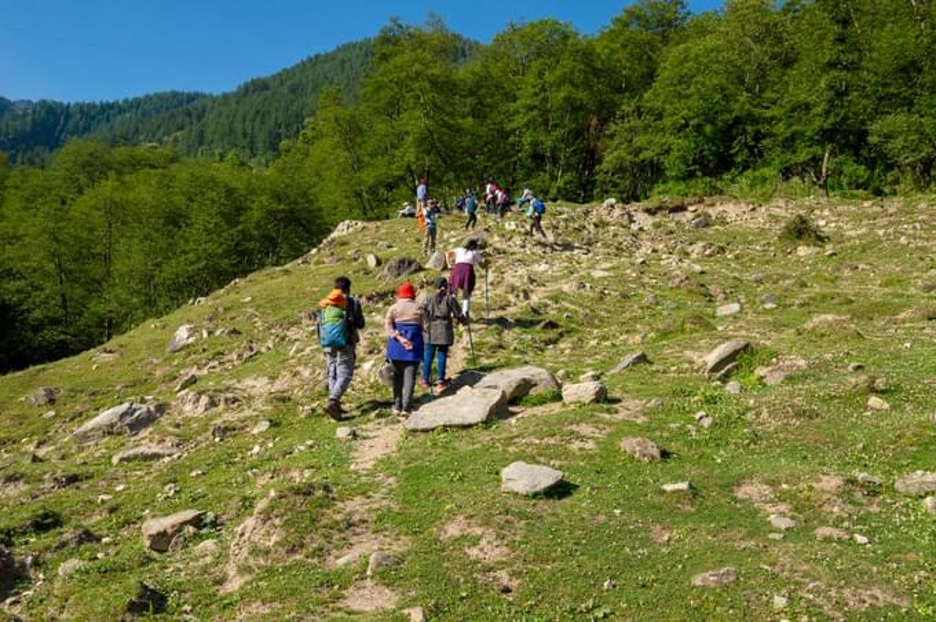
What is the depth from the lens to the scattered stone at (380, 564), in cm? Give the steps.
Edge pixels: (366, 572), (398, 557)
Actual size across the view ≈ 39.9 cm
Size in pixels = sqrt((398 - 366)^2 + (572 - 557)^2) = 35 px
Focal length ≈ 630 px
Depth = focal length * actual size / size in pixels = 630 * 39.9 / 35 = 718.2 cm
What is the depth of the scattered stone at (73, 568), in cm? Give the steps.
Edge pixels: (58, 575), (84, 560)
Actual size across the view ≈ 37.8 cm
Size in pixels = sqrt((84 - 58)^2 + (575 - 560)^2) = 30 px
Depth = focal length * actual size / size in pixels = 630 * 37.8 / 30 = 793.8 cm
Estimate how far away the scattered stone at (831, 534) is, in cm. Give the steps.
Edge pixels: (814, 532), (848, 535)
Actual size across the view ≈ 37.8 cm
Size in pixels = sqrt((848 - 814)^2 + (535 - 532)^2) = 34 px
Depth = focal length * actual size / size in pixels = 630 * 37.8 / 34 = 700.4 cm
